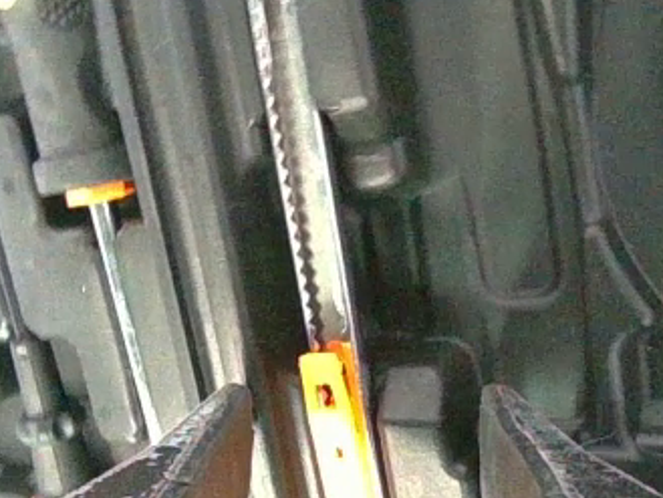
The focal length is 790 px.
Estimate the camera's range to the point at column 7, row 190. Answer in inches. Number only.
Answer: 7.2
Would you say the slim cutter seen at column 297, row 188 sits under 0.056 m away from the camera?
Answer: Nope
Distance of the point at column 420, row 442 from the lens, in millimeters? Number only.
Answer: 131
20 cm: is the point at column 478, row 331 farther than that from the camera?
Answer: Nope
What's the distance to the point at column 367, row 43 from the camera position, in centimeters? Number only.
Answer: 12.3
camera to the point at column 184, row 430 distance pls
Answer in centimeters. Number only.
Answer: 11.5
